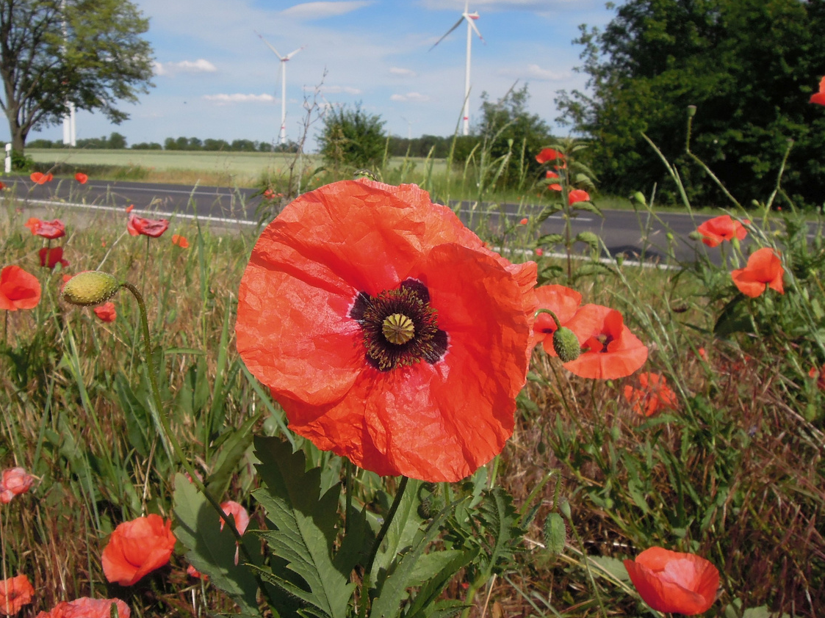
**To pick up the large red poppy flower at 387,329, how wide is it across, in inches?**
Just about 3.2 in.

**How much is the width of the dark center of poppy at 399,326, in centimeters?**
I'd put it at 2.5 cm.

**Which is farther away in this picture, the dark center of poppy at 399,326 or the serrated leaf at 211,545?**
The serrated leaf is the farther one.

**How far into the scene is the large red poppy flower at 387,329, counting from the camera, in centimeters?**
The camera is 18.6 cm from the large red poppy flower at 387,329.

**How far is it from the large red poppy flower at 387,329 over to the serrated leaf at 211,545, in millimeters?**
That's roughly 96 mm.

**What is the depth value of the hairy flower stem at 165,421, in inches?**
It's roughly 7.8 in from the lens.

